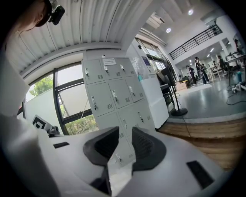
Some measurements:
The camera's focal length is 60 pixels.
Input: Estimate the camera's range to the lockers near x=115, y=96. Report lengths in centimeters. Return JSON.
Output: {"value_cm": 82.2}
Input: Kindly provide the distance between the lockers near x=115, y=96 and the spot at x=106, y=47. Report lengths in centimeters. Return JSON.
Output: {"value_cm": 166.3}
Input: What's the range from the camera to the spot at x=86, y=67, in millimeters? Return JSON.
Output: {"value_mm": 718}
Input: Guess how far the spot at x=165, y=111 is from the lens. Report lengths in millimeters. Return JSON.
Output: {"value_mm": 1135}
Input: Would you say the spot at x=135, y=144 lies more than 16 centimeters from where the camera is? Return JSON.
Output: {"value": false}
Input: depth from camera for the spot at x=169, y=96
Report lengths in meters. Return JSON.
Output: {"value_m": 1.664}
